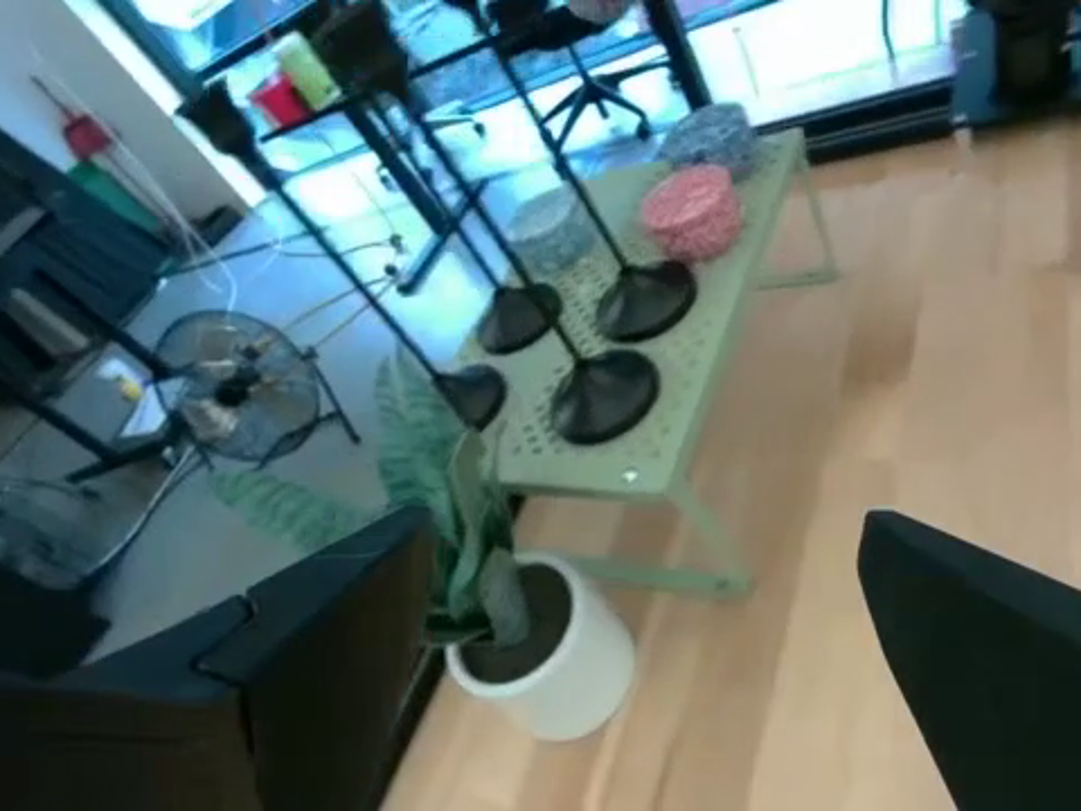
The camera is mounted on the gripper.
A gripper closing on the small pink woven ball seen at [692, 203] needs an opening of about 5.8 centimetres.
